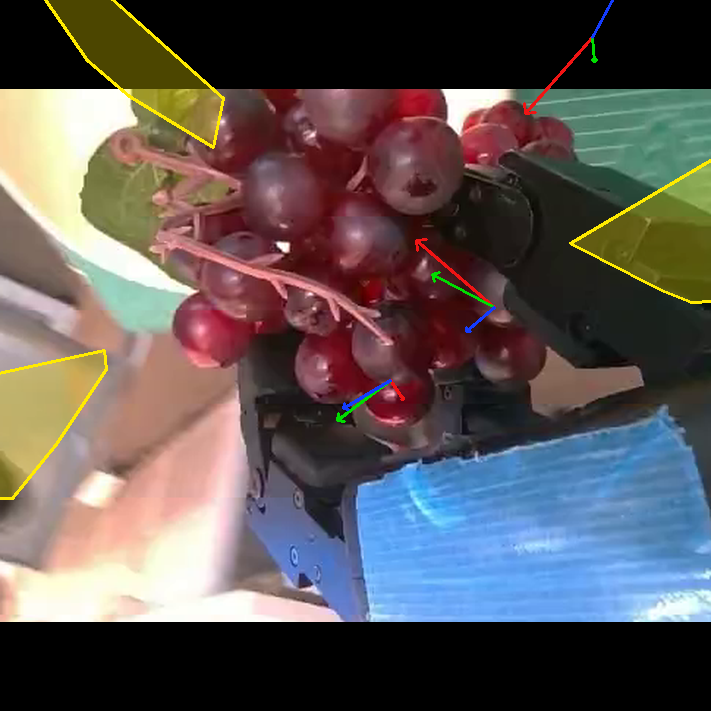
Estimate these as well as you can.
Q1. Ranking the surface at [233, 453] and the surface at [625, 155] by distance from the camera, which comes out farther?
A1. the surface at [233, 453]

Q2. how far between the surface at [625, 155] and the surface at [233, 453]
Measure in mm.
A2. about 1357 mm

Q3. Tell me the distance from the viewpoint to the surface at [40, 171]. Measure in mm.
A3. about 295 mm

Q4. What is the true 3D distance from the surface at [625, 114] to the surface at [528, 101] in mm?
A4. about 50 mm

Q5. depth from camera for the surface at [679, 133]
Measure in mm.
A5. about 292 mm

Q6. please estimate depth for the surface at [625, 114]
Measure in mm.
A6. about 286 mm

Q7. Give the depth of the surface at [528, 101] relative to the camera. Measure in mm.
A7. about 283 mm

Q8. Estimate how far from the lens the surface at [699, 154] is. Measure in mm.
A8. about 301 mm

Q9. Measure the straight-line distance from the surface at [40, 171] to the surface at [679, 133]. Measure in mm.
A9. about 330 mm

